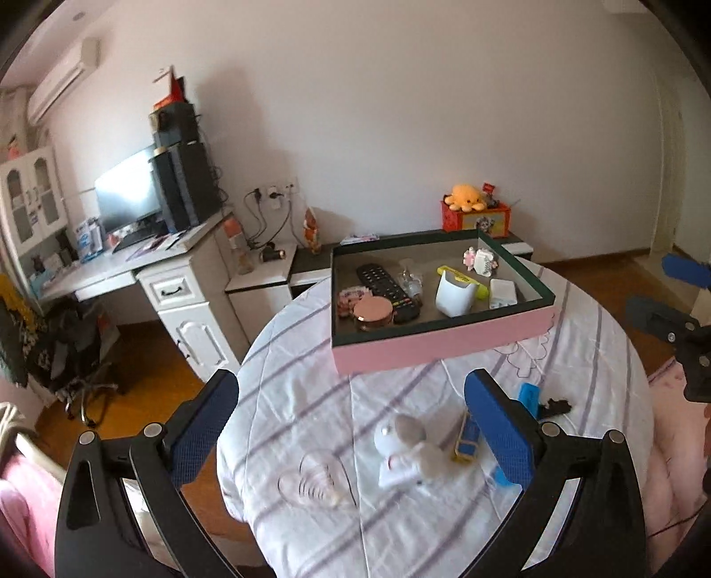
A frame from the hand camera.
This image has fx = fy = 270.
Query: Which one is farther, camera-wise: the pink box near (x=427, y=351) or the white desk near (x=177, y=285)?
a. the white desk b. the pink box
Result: a
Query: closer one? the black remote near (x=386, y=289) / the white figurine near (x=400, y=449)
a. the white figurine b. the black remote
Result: a
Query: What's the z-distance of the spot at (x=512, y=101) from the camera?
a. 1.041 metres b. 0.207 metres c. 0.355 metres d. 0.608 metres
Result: a
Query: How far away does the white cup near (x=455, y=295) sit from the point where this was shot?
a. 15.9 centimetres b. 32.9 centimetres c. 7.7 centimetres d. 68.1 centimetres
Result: b
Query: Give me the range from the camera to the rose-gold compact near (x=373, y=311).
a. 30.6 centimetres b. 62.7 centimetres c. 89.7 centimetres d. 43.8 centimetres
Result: a
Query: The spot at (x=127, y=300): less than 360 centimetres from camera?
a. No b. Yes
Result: b
